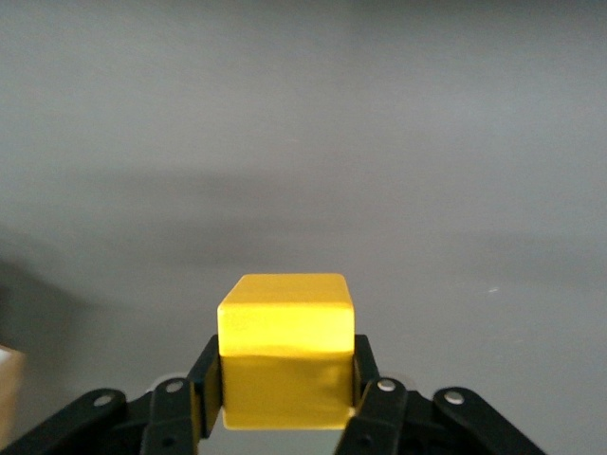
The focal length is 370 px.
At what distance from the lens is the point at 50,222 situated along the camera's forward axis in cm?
48.3

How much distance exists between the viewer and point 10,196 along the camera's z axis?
1.561ft

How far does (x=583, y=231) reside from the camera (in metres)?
0.427

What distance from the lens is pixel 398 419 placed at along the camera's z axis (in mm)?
97

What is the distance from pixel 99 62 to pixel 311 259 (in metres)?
0.334

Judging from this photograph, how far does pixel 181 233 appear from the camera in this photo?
47.3 cm

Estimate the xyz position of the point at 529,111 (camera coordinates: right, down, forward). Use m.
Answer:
(0.238, -0.125, 0.387)

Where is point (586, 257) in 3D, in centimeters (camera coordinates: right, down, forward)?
(33.7, 3.4, 43.7)

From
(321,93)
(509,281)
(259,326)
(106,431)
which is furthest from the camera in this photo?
(509,281)

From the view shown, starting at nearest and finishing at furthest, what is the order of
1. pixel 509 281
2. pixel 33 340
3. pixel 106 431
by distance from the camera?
pixel 106 431 < pixel 509 281 < pixel 33 340

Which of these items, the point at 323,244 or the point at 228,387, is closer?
the point at 228,387

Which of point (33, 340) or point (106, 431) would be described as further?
point (33, 340)

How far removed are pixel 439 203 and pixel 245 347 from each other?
0.355 m

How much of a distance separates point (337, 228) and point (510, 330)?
0.269 metres

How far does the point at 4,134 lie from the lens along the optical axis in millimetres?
447

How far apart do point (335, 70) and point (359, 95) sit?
37 mm

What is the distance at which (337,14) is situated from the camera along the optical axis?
1.217 feet

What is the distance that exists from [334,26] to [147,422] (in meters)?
0.387

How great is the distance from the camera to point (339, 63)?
38.7 cm

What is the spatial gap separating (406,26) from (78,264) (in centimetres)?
50.7

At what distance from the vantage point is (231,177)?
0.440 meters

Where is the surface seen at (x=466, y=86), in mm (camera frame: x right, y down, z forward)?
(169, -150, 384)

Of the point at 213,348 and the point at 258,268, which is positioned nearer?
the point at 213,348
